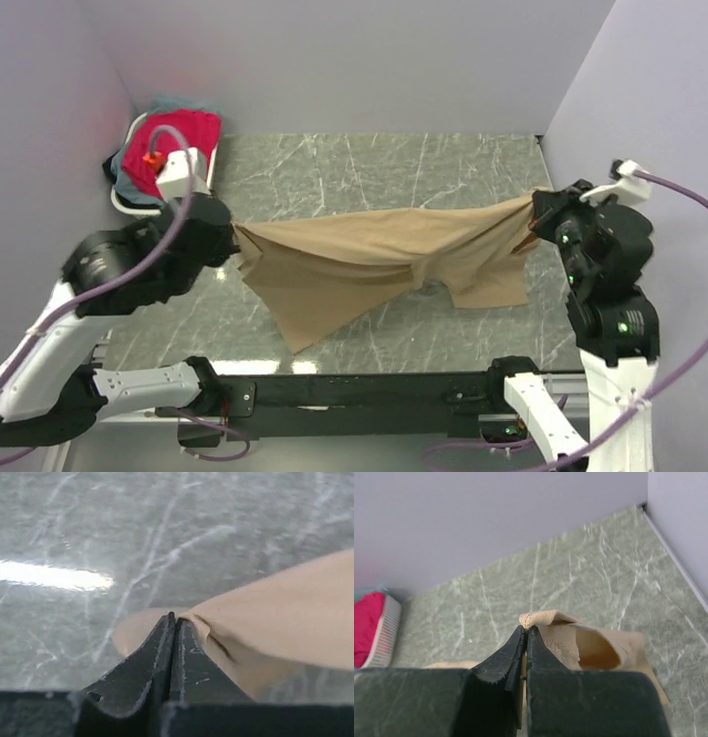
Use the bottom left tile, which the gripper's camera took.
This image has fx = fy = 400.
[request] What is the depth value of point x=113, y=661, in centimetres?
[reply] Roughly 48.9 centimetres from the viewpoint.
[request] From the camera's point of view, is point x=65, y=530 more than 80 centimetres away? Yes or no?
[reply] no
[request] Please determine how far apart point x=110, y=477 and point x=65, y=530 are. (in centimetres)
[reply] Somewhere around 9.2 centimetres.
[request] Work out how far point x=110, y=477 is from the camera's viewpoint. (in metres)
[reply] Its depth is about 0.510 metres.
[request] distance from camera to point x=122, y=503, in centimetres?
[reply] It's about 50.9 centimetres away.
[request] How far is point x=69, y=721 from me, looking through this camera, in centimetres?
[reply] Looks like 3.5 centimetres.
